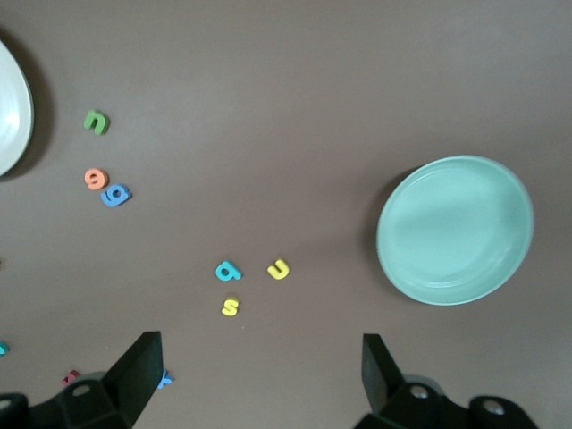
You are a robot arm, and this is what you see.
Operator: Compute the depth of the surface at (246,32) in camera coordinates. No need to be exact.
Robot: About 0.41 m
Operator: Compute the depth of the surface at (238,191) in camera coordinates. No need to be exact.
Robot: About 0.45 m
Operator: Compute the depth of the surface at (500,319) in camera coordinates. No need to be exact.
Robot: About 0.49 m
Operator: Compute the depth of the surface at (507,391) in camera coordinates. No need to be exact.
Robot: About 0.52 m
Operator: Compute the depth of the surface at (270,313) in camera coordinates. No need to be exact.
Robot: About 0.49 m
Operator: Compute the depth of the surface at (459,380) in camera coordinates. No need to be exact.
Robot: About 0.52 m
